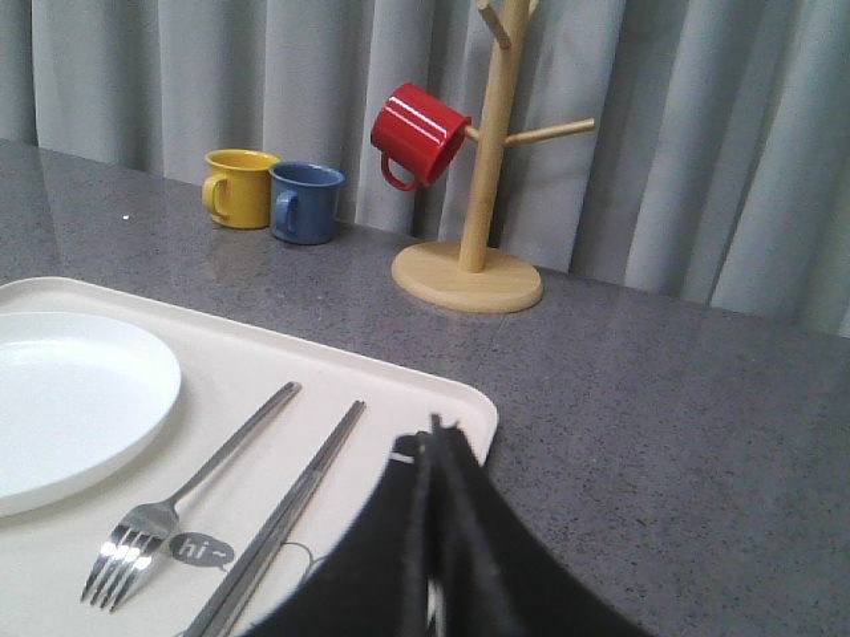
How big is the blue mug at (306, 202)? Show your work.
True size ~ 9.0 cm
Edge pixels: (306, 162), (306, 244)
Size in the image = 244 - 162 = 82 px
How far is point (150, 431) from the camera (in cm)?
34.5
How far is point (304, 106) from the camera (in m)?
0.728
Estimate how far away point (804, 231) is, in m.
0.617
